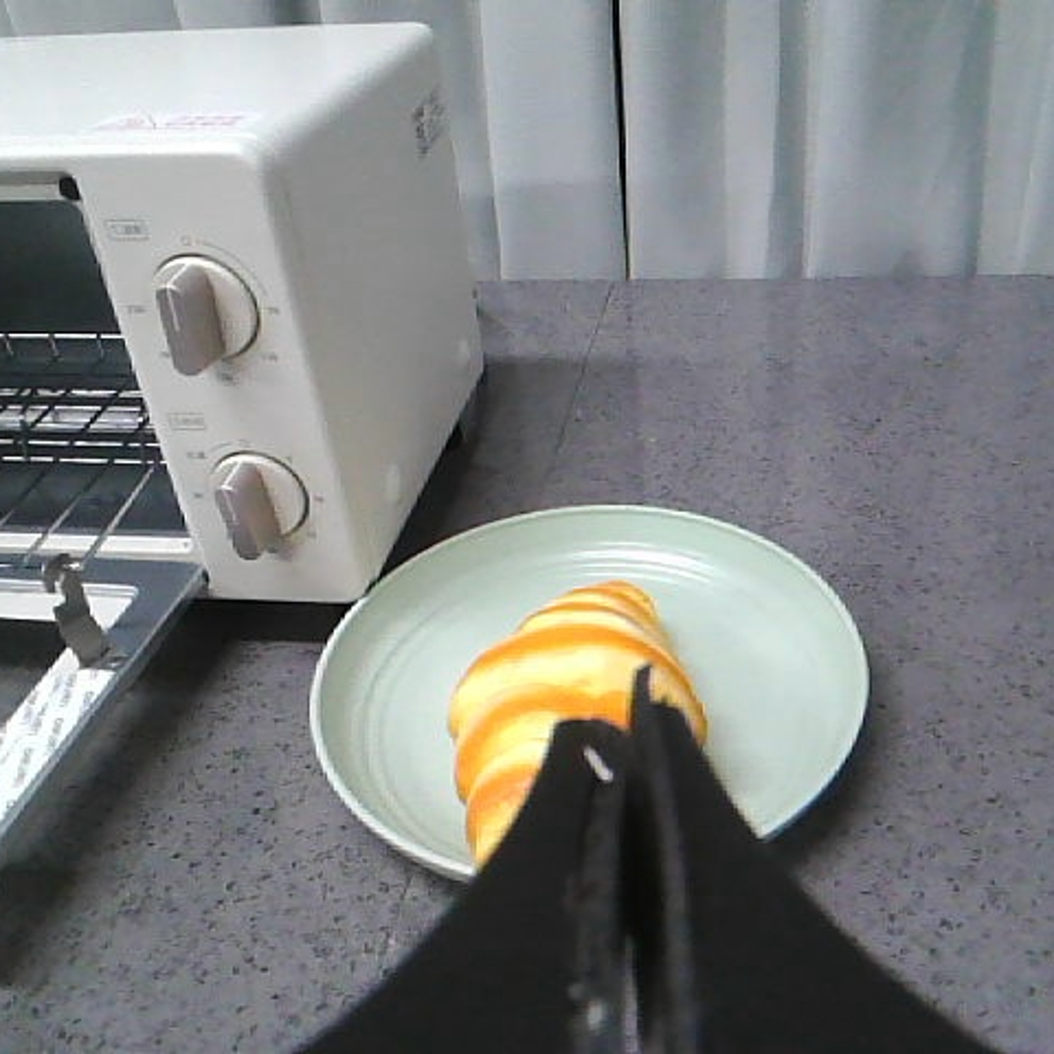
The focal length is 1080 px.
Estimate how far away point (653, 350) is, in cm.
66.0
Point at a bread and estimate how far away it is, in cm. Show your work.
Position in the image: (567, 664)
Edge pixels: (454, 767), (671, 646)
Size in the image = √((671 - 454)² + (767 - 646)²) = 248 px
Actual size ≈ 7.9 cm
Depth = focal length × actual size / size in the image = 1080 × 7.9 / 248 = 34.4 cm
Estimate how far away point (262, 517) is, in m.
0.391
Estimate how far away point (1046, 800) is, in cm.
35.6
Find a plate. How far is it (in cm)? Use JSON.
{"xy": [767, 642], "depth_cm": 41.6}
